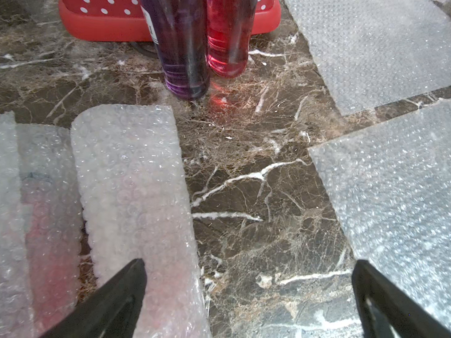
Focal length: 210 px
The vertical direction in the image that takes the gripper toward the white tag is up.
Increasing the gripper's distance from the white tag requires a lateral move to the right.
